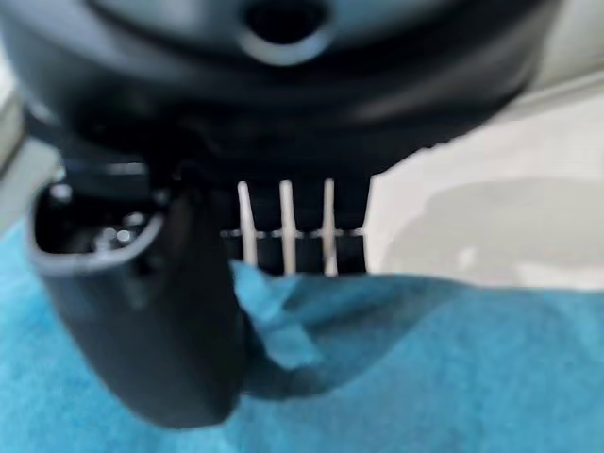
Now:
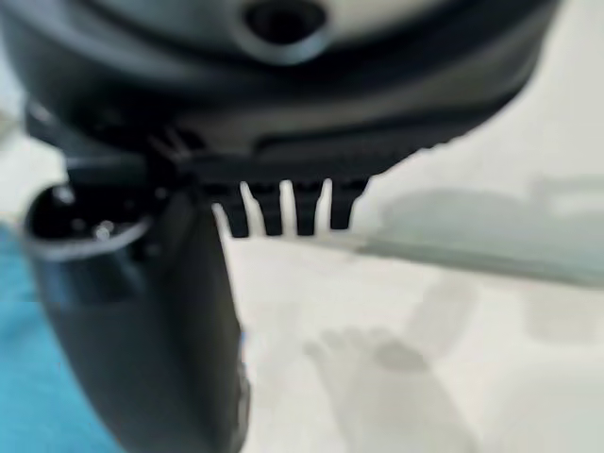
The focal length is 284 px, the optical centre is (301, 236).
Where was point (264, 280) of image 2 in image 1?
[579, 175]
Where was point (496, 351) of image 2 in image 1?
out of view
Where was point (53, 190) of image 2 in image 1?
on the gripper
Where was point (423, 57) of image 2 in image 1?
on the gripper
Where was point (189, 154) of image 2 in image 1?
on the gripper
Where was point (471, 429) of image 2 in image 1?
out of view
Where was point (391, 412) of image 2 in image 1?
out of view
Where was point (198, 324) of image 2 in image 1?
on the gripper
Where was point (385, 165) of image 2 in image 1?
on the gripper
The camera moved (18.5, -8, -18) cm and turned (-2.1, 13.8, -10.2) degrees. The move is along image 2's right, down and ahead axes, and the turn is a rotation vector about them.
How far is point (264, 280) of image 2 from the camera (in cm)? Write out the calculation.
Match in image 1: (579, 175)
Lens distortion: small
Without the rotation = (579, 175) rotated by (2.1, -13.8, 10.2) degrees = (476, 212)
Shift in x = 476 - 264 = 212 px
Pixels from centre = 476 - 301 = 175 px
Depth = (focal length * move right - pixels from centre * move ahead) / shift = (284 * 18.5 - 175 * (-18)) / 212 = (5254 - (-3150)) / 212 = 8404 / 212 = 39.6 cm
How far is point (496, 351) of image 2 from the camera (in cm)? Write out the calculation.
Match in image 1: out of view, so can't triangulate
Depth by eye ~ 23.1 cm
